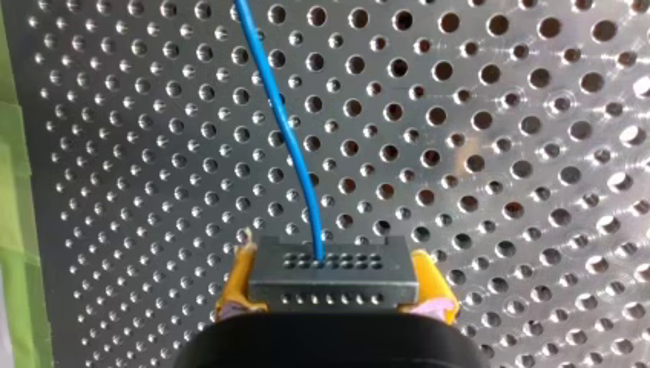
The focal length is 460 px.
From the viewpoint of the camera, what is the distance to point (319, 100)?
0.761 ft

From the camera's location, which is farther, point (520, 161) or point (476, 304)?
point (476, 304)

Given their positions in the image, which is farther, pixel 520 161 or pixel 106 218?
pixel 106 218

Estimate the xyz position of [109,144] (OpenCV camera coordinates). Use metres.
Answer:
(-0.130, -0.031, 0.277)

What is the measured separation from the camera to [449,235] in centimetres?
23.0

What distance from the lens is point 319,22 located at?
21.8cm

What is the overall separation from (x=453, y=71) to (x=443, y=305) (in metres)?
0.127

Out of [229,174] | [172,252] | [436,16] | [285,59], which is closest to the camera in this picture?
[436,16]

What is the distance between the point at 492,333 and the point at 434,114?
0.118 metres

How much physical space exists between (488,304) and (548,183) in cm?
6.9

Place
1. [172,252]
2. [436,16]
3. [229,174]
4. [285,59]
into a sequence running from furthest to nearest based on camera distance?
1. [172,252]
2. [229,174]
3. [285,59]
4. [436,16]

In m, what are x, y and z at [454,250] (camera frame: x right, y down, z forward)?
(0.064, 0.027, 0.232)

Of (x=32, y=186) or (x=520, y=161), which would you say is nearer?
(x=520, y=161)

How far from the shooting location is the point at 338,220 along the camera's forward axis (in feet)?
0.811

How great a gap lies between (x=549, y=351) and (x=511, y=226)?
0.232 ft

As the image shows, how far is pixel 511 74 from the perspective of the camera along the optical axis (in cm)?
19.9

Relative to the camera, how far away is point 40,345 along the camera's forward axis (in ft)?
1.184

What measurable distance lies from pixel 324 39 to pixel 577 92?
0.113m

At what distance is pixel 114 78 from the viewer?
263mm

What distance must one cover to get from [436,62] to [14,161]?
0.276 m

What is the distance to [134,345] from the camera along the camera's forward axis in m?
0.328

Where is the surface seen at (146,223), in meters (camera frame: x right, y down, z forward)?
(-0.112, 0.016, 0.288)

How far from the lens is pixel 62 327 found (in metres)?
0.345
